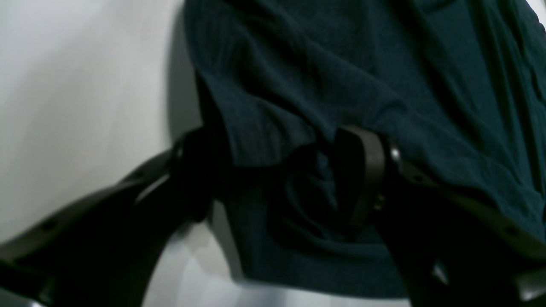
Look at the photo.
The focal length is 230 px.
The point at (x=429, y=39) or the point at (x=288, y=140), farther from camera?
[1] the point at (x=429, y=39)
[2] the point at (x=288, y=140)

1

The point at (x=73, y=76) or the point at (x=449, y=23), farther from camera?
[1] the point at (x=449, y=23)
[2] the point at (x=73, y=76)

1

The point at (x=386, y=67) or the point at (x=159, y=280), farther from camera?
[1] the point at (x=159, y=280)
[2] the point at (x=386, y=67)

2

